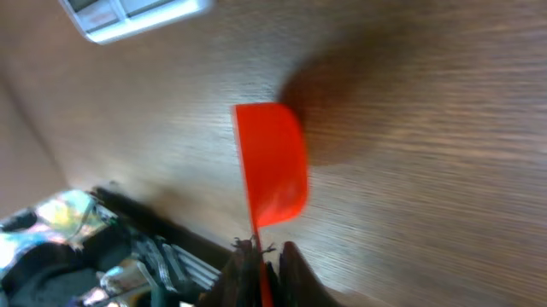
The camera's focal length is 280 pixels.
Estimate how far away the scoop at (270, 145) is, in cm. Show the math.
Actual size ≈ 4.9 cm
Edges: (263, 103), (284, 221)
Size in pixels = √((284 − 263)² + (221 − 103)²) = 120 px
Distance = focal length × actual size / size in pixels = 280 × 4.9 / 120 = 11.4 cm
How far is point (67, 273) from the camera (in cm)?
34.3
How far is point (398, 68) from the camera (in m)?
0.101
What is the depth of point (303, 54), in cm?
12.4
